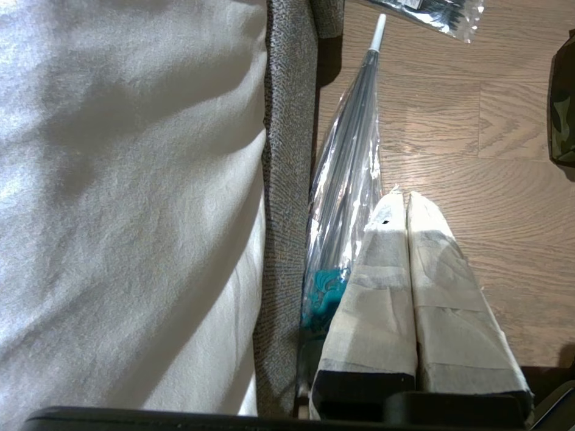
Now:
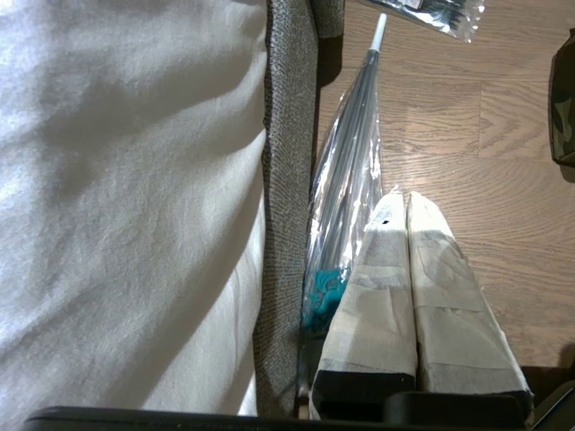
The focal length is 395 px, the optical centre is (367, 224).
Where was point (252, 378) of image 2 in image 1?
[252, 378]
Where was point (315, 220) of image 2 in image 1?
[315, 220]
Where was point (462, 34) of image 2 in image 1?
[461, 34]
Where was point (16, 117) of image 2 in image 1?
[18, 116]
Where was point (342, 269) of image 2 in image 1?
[342, 269]
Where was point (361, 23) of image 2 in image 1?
[361, 23]
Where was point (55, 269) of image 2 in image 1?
[57, 268]
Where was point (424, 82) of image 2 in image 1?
[424, 82]
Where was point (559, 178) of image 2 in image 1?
[558, 178]
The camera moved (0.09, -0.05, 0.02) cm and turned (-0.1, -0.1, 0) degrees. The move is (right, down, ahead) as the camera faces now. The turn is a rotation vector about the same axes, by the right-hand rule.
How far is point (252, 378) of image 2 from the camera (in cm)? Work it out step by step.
In image 1: (252, 378)
Lens distortion: small
Without the rotation = (252, 378) rotated by (0.1, 0.1, 0) degrees = (253, 377)
Disparity in x = 253 - 252 = 1 px, too small to triangulate
Estimated depth ≈ 27.0 cm
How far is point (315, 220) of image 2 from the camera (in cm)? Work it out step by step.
In image 1: (315, 220)
Lens distortion: small
Without the rotation = (315, 220) rotated by (0.1, 0.1, 0) degrees = (316, 219)
Disparity in x = 316 - 315 = 1 px, too small to triangulate
Estimated depth ≈ 58.4 cm
